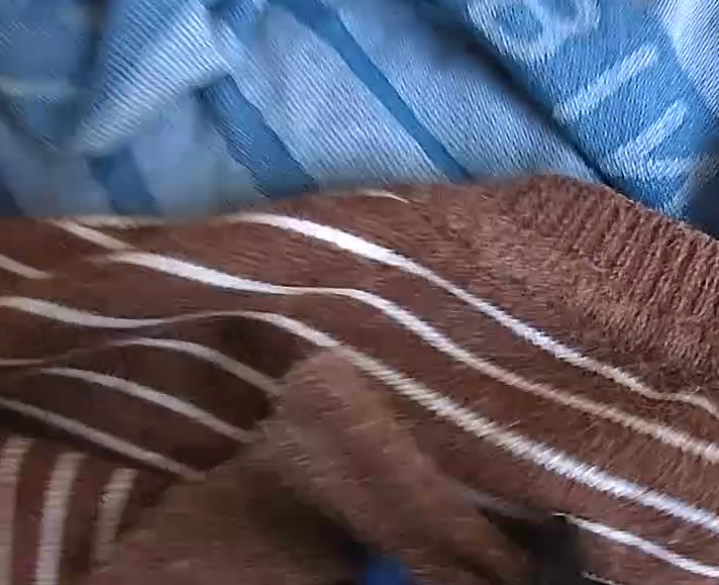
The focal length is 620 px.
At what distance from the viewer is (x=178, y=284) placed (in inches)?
4.87

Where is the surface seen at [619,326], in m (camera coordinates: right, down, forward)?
(0.052, 0.006, 0.117)

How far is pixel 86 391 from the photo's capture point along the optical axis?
12.6cm

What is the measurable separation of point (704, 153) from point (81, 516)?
0.170m

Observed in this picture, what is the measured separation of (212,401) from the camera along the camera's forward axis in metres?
0.124

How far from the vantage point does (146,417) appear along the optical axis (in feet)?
0.406

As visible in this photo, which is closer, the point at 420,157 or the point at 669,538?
the point at 669,538

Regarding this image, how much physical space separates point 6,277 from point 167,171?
0.155ft

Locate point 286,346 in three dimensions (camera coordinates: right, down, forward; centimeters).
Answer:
(-1.5, 1.0, 12.3)

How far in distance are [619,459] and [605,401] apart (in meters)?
0.012

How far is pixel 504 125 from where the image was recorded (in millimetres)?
143

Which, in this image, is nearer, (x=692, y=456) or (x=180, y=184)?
(x=692, y=456)

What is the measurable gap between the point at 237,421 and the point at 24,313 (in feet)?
0.183

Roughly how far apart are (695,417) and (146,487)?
0.113 meters

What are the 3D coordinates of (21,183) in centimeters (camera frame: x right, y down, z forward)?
(-9.5, -3.2, 15.4)

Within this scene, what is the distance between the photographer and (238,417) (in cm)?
12.2

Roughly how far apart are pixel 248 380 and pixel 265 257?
0.025 metres

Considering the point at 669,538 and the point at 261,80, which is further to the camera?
the point at 261,80

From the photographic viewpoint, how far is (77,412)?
125 mm

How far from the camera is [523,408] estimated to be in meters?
0.115

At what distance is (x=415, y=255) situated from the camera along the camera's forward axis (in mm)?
125
